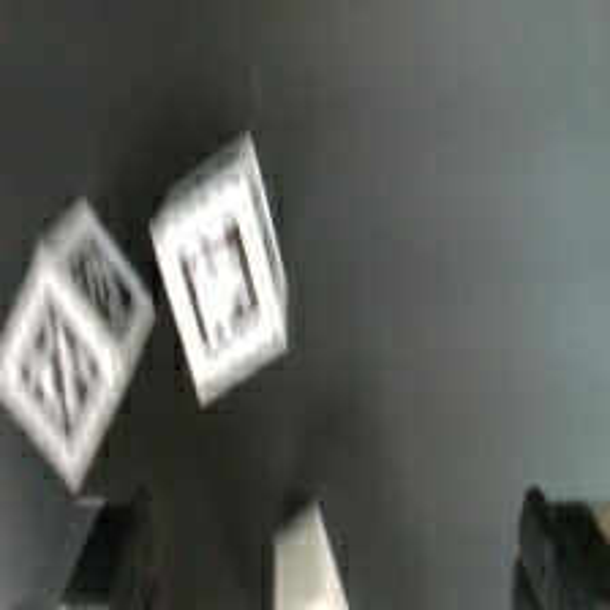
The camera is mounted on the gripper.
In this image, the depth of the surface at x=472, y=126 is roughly 16.0 cm.
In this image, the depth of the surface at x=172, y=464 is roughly 18.0 cm.
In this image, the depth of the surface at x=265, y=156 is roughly 15.8 cm.
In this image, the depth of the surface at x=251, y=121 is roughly 15.6 cm.
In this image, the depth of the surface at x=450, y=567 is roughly 19.7 cm.
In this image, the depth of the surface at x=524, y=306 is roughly 17.4 cm.
